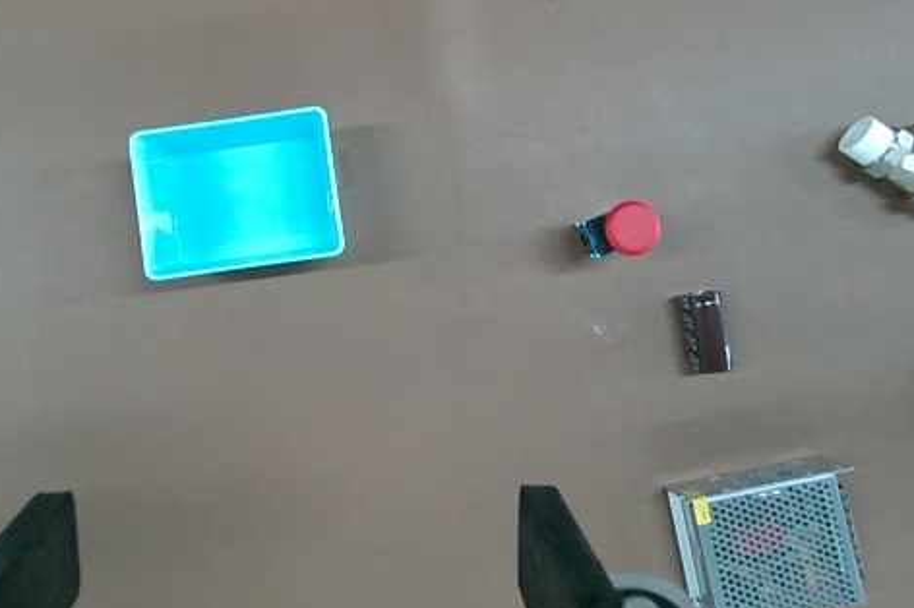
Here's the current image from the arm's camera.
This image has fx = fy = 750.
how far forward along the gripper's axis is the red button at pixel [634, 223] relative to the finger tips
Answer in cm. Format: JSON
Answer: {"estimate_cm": 36.4}
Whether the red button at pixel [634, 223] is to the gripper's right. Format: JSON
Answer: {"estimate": true}
